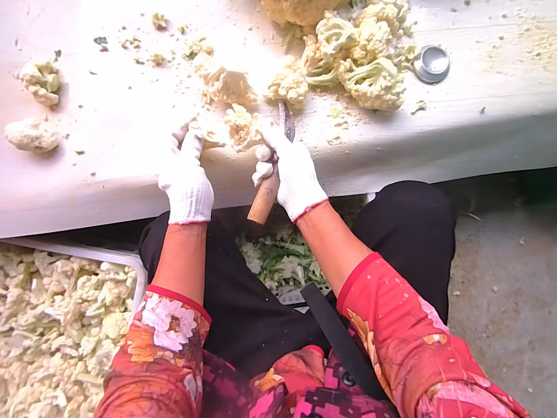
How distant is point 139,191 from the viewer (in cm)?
42.0

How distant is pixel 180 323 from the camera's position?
29.3 centimetres

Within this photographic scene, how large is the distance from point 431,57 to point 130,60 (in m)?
0.506

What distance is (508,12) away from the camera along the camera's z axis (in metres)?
0.414

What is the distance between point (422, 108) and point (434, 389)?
0.404 meters

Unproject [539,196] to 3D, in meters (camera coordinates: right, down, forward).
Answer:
(0.781, -0.038, 0.718)

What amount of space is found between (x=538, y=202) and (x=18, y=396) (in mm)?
1396

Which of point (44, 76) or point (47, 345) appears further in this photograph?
point (47, 345)

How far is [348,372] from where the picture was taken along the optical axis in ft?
1.058

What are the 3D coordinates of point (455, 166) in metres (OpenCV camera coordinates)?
(0.352, -0.086, 0.479)

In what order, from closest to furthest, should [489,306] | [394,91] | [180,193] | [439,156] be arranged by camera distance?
1. [180,193]
2. [394,91]
3. [439,156]
4. [489,306]

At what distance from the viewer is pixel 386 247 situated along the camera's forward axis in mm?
363

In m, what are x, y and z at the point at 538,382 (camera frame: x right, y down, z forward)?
(0.877, 0.585, 0.809)

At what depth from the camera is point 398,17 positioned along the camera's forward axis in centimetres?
37.9

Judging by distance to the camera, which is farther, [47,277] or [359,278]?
[47,277]

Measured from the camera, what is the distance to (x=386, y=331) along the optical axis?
26.4cm

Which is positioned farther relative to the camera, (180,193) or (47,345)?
(47,345)

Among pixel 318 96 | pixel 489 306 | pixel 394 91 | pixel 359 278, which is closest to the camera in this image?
pixel 359 278

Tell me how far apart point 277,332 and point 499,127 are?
1.739ft

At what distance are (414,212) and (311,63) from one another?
28.4 centimetres

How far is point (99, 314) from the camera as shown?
50.4 centimetres

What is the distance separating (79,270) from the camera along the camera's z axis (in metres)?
0.509

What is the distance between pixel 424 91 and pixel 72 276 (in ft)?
2.511
